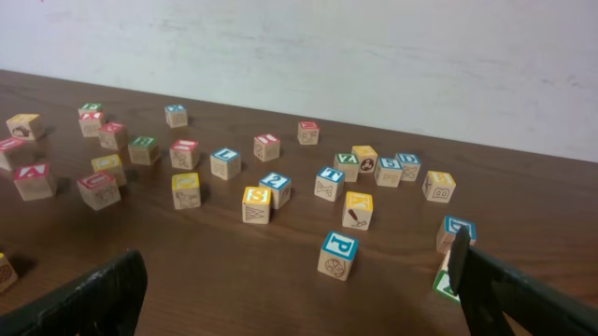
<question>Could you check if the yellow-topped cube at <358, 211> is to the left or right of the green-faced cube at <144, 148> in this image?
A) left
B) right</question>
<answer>B) right</answer>
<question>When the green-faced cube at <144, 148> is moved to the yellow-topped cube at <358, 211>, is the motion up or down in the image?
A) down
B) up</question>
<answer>A) down</answer>
